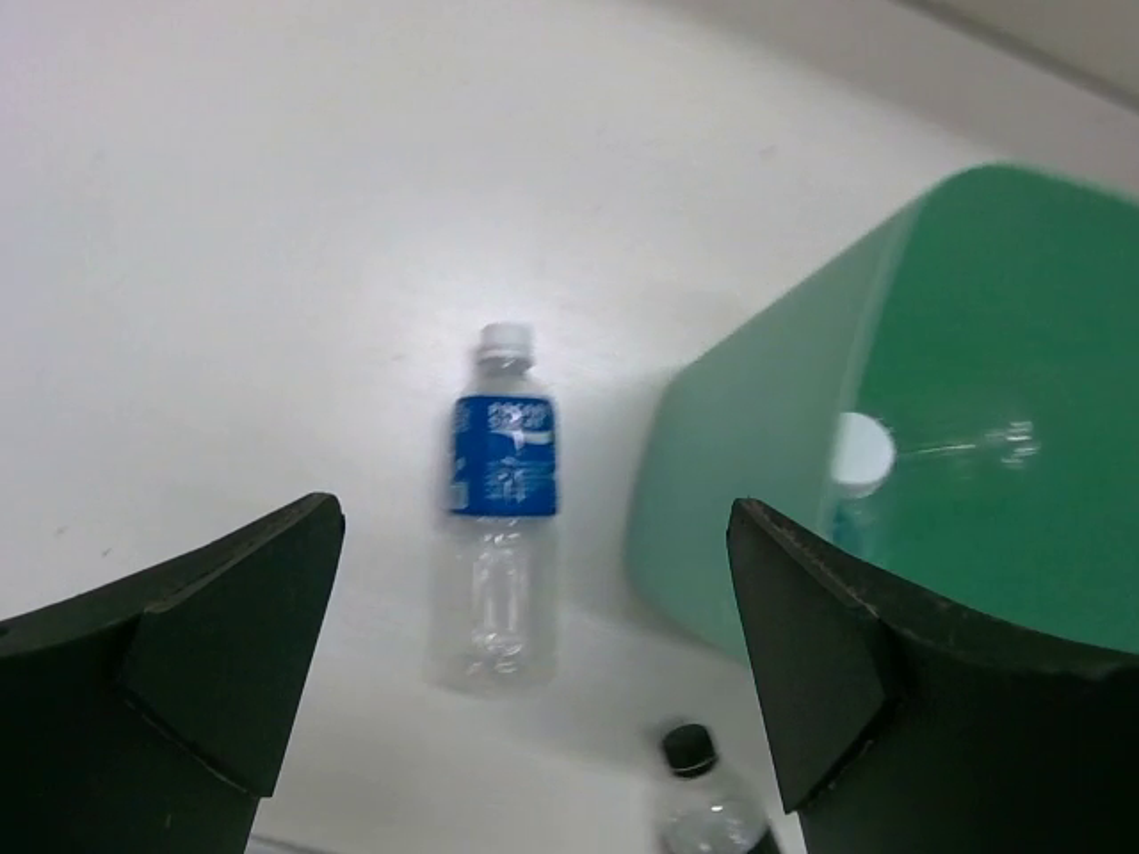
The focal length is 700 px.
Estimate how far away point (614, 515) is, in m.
0.457
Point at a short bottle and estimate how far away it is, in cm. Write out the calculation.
Position in the image: (500, 612)
Opposite edges: (497, 691), (509, 325)
Apparent size = √((509 - 497)² + (691 - 325)²) = 366 px
True size ≈ 23.2 cm
Distance = focal length · true size / apparent size = 700 · 23.2 / 366 = 44.4 cm
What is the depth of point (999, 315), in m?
0.320
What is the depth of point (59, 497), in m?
0.402
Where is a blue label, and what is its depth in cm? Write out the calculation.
Position in the image: (504, 475)
Opposite edges: (504, 397), (504, 515)
Apparent size = 515 - 397 = 118 px
True size ≈ 6.6 cm
Distance = focal length · true size / apparent size = 700 · 6.6 / 118 = 39.2 cm
